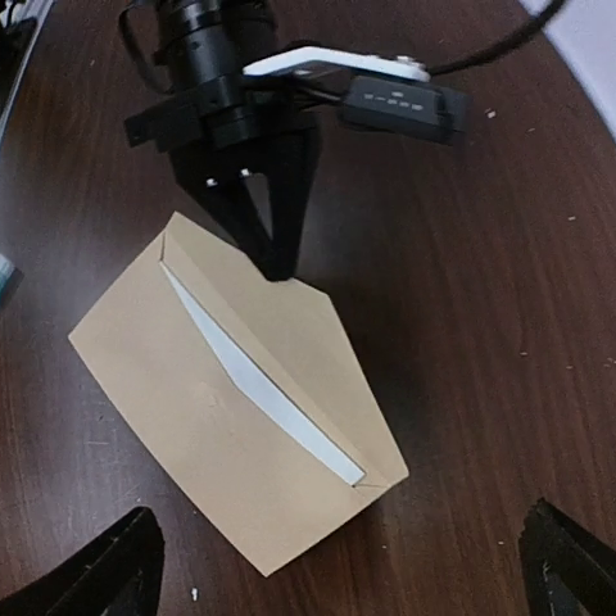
Where does the glue stick sit laterally compared with the fingertips?
=> Left: 285 millimeters
How far forward, along the gripper's axis, is the glue stick from the tips of the jaws?
=> ~214 millimeters
